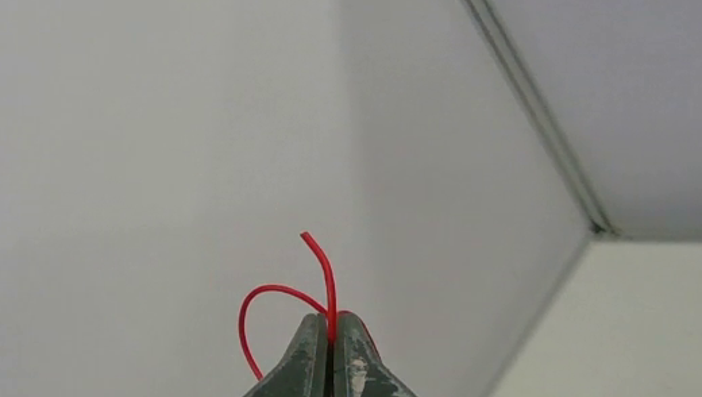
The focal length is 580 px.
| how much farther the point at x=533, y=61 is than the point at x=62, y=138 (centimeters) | 35.1 |
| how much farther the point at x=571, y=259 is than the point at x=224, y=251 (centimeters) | 34.3 |
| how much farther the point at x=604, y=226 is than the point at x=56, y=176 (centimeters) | 47.7 |
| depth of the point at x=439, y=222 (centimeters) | 88.5 |
